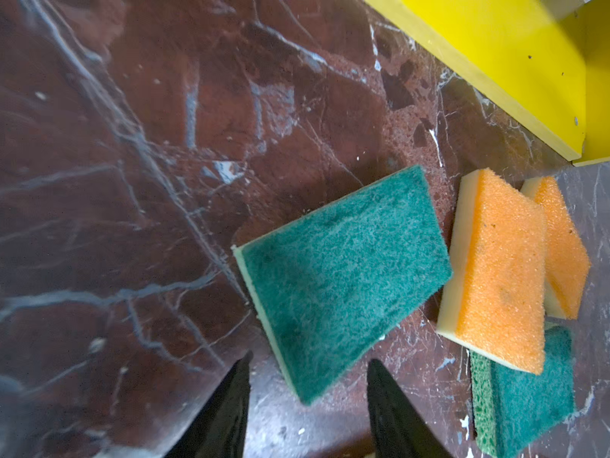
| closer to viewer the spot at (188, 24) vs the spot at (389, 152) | The spot at (188, 24) |
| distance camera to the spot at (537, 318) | 17 centimetres |
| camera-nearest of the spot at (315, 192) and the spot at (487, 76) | The spot at (315, 192) |
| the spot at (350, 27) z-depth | 16 centimetres |
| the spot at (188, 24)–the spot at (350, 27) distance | 10 centimetres |
